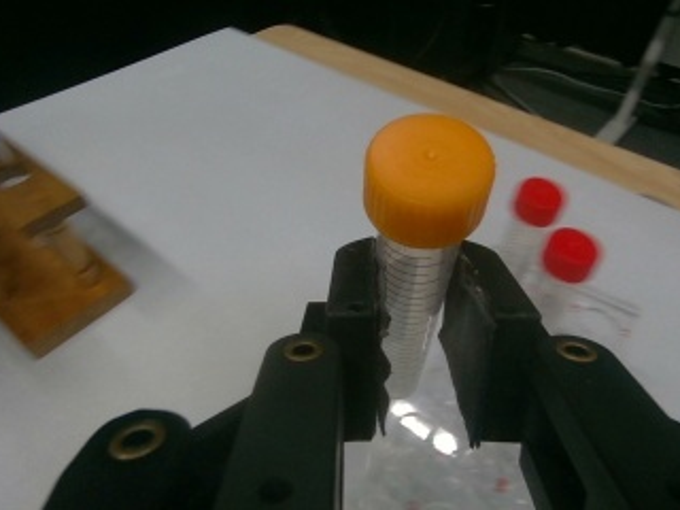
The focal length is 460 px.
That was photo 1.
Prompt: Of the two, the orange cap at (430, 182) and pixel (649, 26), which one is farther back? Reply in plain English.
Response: Pixel (649, 26) is deeper.

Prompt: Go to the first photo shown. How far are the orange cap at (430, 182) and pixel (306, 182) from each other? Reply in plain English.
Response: 13.6 inches

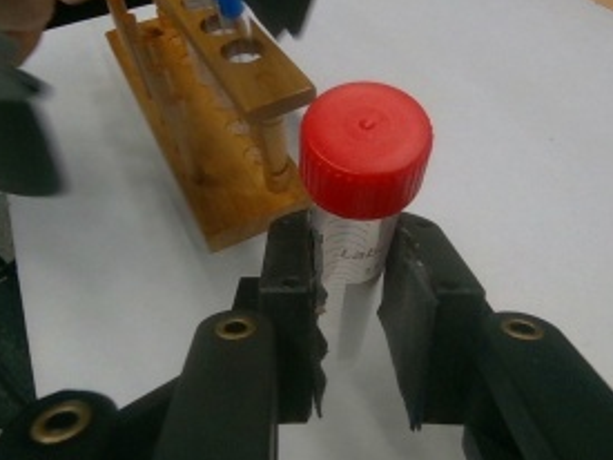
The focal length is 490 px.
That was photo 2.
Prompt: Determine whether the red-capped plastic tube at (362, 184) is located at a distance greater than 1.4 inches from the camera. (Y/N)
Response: Y

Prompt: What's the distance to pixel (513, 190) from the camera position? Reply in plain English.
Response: It's about 11.5 inches away.

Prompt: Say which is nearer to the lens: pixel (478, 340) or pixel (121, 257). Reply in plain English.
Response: The nearer one is pixel (478, 340).

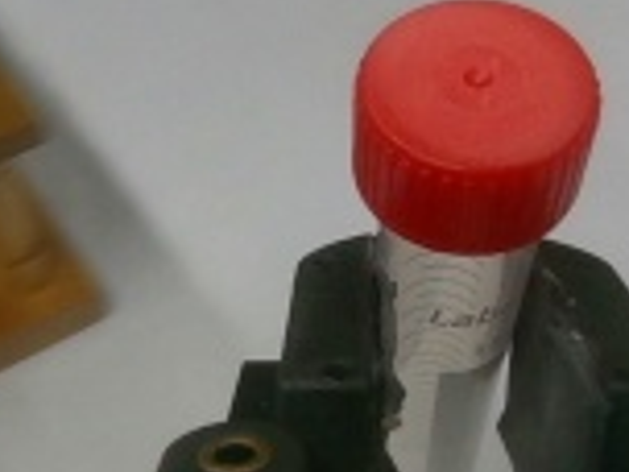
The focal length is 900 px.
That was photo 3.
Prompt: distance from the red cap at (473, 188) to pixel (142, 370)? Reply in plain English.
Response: roughly 9.6 inches

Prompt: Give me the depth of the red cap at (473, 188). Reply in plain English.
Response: 2.4 inches, roughly.

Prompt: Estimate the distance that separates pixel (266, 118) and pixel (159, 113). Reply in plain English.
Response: roughly 1.8 inches

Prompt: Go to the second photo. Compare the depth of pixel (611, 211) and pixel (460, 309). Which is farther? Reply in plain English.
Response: It's pixel (611, 211).

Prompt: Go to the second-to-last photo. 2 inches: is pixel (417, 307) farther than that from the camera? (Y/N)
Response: Y

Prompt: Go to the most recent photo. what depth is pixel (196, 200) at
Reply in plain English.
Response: I'd say 13.5 inches.

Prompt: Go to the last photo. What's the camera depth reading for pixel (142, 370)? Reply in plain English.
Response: 11.5 inches or so.

